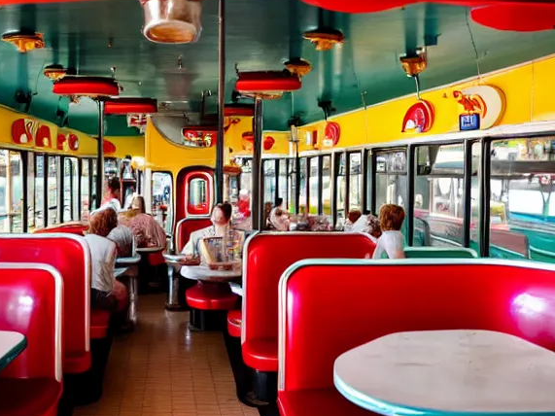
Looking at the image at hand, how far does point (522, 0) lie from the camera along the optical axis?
2.58 m

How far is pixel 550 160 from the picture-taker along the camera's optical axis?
196 inches

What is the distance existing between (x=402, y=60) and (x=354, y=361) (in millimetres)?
4382

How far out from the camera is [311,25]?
209 inches

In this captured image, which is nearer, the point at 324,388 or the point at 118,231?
the point at 324,388

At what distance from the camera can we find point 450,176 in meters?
6.36

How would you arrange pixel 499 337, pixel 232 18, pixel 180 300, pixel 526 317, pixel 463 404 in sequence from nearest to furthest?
pixel 463 404, pixel 499 337, pixel 526 317, pixel 232 18, pixel 180 300

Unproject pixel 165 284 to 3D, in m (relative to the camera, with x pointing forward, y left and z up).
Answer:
(8.55, 1.58, -1.08)

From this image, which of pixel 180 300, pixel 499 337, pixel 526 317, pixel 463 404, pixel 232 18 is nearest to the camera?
pixel 463 404

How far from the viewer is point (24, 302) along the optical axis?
2956 mm

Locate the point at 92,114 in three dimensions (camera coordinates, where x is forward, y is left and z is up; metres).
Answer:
(12.88, 3.95, 2.01)

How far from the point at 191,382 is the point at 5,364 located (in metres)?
2.51

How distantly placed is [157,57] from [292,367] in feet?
15.9

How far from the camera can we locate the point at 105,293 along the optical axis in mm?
4675

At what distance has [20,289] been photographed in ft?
9.73

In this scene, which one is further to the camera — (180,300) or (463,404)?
(180,300)

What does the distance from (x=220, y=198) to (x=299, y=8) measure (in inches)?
74.9

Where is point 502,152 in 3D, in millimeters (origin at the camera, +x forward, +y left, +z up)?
(5555, -2000, 495)

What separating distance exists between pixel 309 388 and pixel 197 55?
4.74 m

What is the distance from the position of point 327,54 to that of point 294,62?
3.58 ft

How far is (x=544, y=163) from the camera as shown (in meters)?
5.08

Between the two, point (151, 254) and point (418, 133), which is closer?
point (418, 133)

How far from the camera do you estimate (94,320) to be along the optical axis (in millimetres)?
4460
